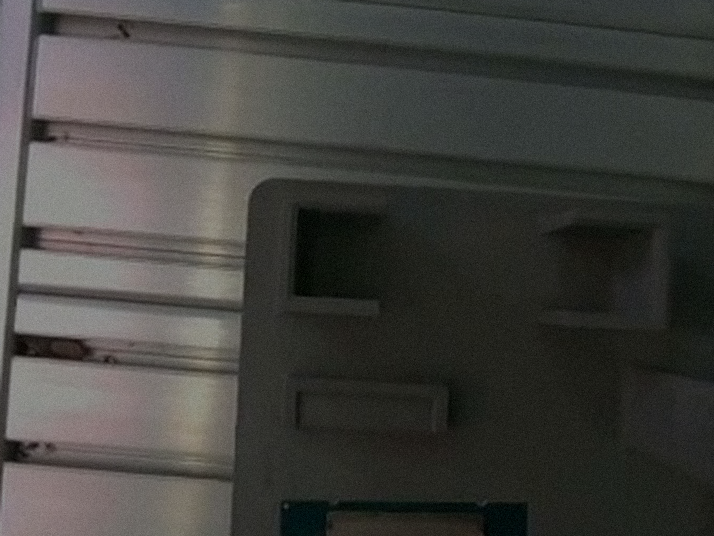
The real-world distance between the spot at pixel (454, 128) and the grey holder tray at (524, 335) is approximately 8.1 cm.
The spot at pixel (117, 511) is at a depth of 30.7 cm.
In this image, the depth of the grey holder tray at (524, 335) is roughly 30.7 cm.
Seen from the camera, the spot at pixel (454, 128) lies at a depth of 31.5 cm.
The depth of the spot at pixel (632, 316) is 27.5 cm.
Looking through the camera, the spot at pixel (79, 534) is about 30.6 cm away.
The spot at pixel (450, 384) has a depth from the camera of 30.5 cm.
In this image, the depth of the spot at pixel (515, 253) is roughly 30.7 cm.
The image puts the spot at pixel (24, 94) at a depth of 30.7 cm.
